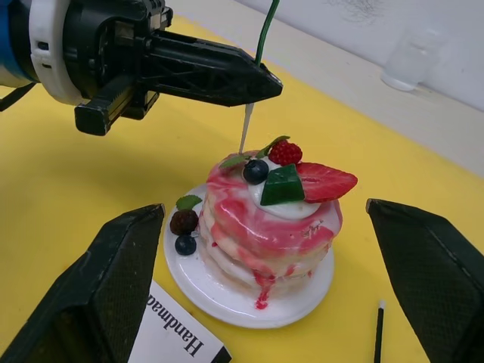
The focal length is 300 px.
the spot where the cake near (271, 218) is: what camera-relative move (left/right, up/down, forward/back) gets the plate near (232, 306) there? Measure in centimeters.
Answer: Right: 2.1cm, up: 5.6cm, back: 2.2cm
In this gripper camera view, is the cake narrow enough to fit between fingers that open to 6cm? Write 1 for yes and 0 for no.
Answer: 0
